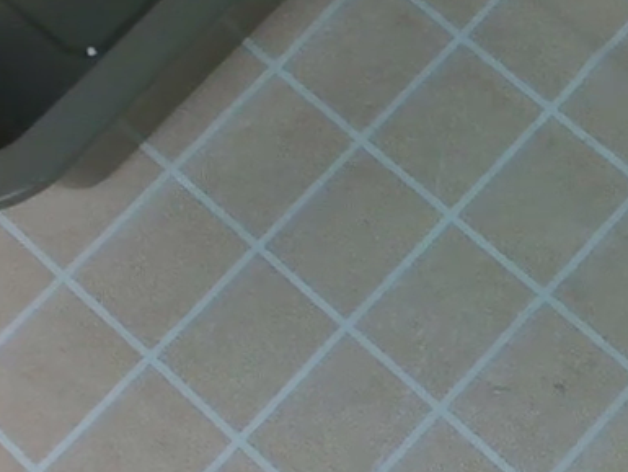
Give me the direct distance from the surface at [428, 276] to the surface at [196, 167]. Reply in plain English. Measured in 3D, the distance from the surface at [428, 276] to the surface at [196, 167] is 8.4 cm.
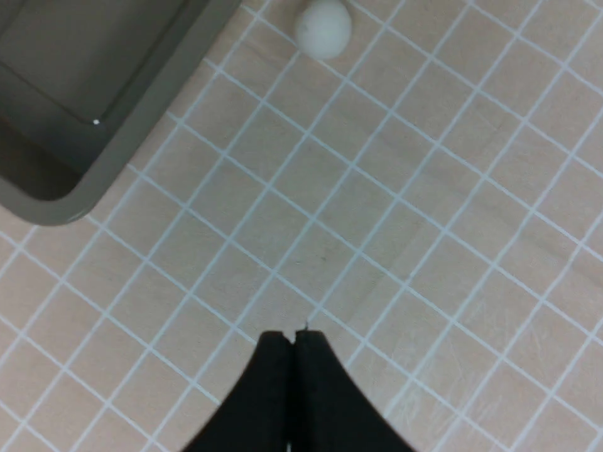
Give me the direct distance from the surface at [61, 265] to the surface at [362, 108]. Reply in plain English. Measured in 3D, the distance from the surface at [61, 265] to the surface at [362, 108] is 24.2 cm.
